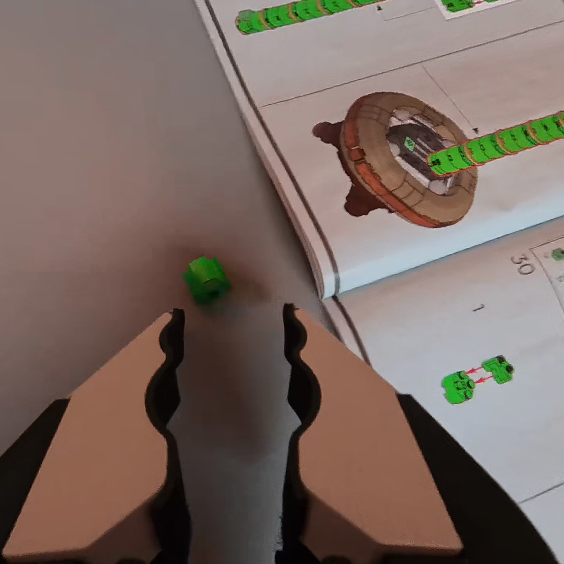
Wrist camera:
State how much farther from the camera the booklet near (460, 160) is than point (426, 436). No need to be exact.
By about 0.11 m.

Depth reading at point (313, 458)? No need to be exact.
Maybe 0.07 m.

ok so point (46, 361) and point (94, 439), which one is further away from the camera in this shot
That would be point (46, 361).

